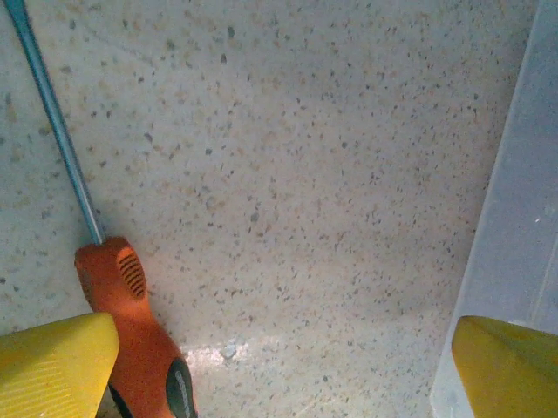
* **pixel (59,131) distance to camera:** 4.8 inches
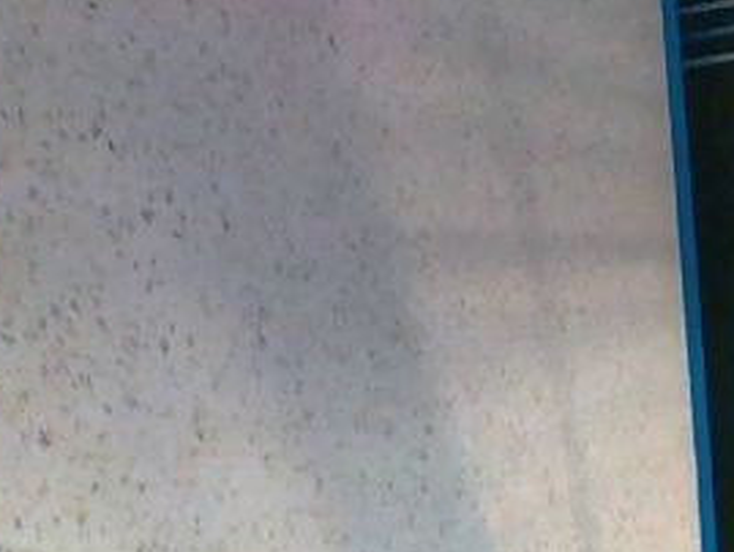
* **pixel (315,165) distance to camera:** 13.4 inches
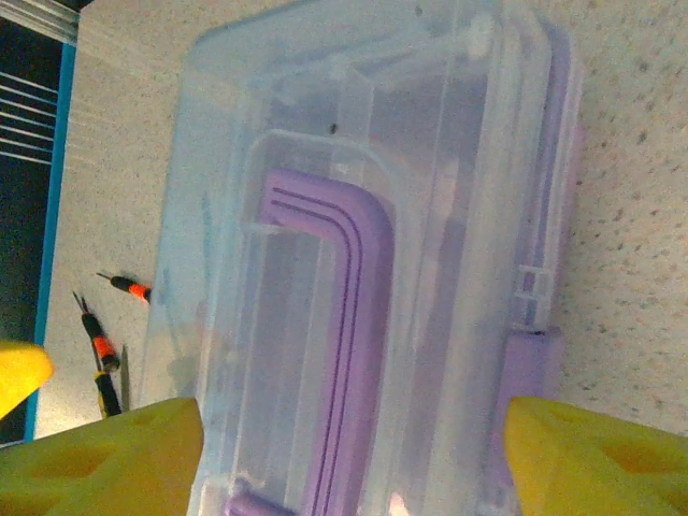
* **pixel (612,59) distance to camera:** 7.5 inches
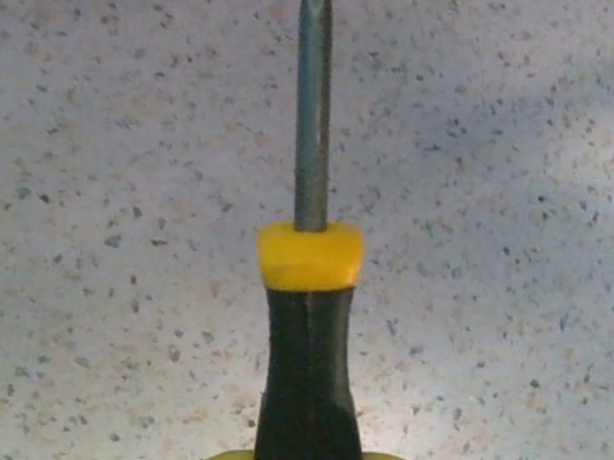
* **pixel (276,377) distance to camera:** 3.2 inches
